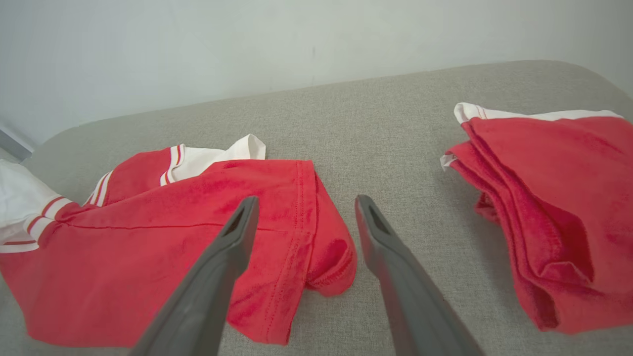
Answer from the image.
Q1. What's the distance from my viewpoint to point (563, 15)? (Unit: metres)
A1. approx. 0.401 metres

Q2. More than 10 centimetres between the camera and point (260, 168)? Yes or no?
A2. yes

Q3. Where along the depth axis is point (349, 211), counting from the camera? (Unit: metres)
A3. approx. 0.217 metres

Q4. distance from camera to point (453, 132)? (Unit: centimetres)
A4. approx. 26.1 centimetres

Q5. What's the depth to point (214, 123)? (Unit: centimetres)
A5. approx. 36.3 centimetres

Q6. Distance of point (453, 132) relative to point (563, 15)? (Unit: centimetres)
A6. approx. 39.9 centimetres

